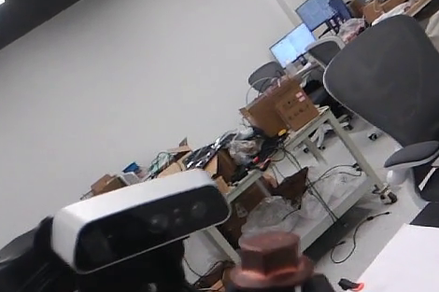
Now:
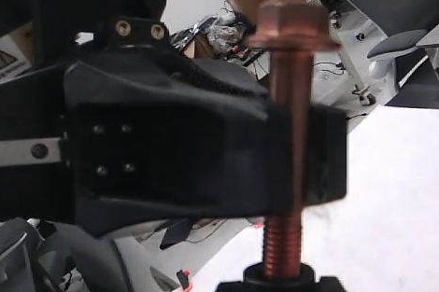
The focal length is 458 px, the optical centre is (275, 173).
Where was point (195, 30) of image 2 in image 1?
[217, 146]
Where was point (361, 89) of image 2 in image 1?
[380, 188]
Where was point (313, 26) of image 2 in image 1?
moved
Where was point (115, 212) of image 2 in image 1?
moved
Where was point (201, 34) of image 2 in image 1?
[222, 149]
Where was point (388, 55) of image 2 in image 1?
[404, 165]
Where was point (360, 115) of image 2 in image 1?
[383, 214]
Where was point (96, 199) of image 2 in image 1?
moved
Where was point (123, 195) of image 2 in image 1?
moved
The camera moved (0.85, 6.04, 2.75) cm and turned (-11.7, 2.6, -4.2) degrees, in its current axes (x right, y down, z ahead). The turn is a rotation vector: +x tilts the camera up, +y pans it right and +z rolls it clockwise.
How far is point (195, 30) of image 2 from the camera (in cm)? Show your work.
Match in image 1: (217, 146)
Lens distortion: small
With the camera's turn undone = (217, 146) rotated by (11.7, -2.6, 4.2) degrees = (199, 44)
Shift in y = 44 − 30 = 14 px
Pixels from centre = 44 − 173 = -129 px
Depth = (focal length × move down − pixels from centre × move ahead) ÷ shift = (458 × 6.04 − (-129) × 2.75) ÷ 14 = (2766.32 − (-354.75)) ÷ 14 = 3121.07 ÷ 14 = 222.9 cm
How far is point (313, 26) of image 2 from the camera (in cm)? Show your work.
Match in image 1: it moved, so can't triangulate
Estimated depth ≈ 9.1 cm
